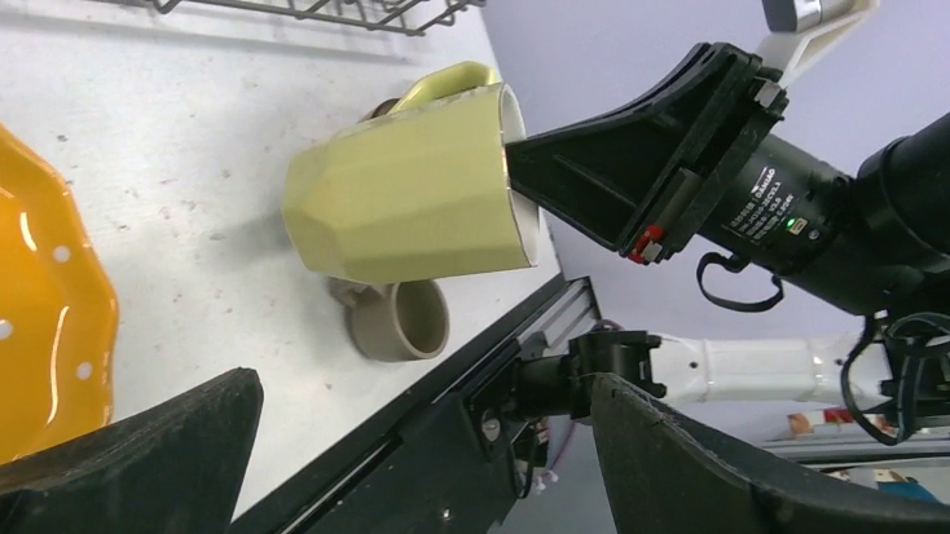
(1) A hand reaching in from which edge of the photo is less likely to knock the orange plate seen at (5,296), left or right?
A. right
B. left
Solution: A
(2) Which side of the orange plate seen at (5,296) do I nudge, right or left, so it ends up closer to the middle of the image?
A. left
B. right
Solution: A
